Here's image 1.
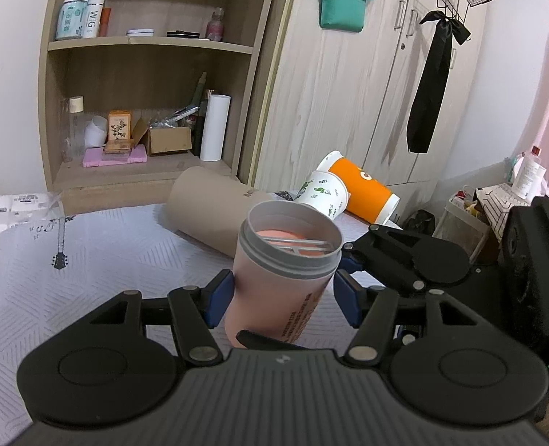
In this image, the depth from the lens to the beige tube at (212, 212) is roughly 0.257 m.
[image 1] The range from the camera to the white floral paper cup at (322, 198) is 0.341 m.
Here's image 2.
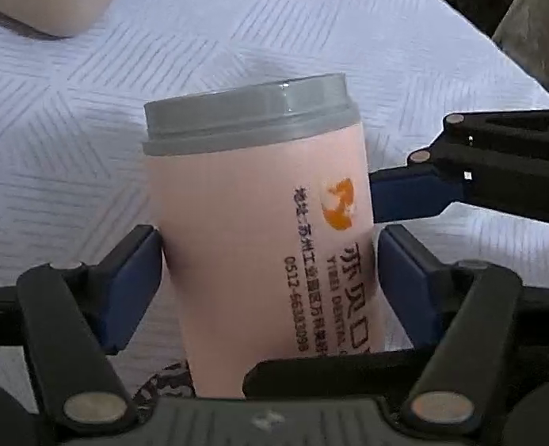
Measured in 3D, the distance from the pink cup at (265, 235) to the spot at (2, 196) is 0.135 m.
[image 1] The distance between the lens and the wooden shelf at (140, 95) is 0.679 m.
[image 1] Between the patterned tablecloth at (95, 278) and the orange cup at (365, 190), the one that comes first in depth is the patterned tablecloth.
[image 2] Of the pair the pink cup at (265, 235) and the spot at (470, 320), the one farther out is the pink cup at (265, 235).
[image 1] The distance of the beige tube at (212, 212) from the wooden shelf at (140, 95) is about 0.659 m.
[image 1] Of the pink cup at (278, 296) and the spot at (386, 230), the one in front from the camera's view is the pink cup at (278, 296).
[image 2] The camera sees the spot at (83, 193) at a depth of 0.232 m.
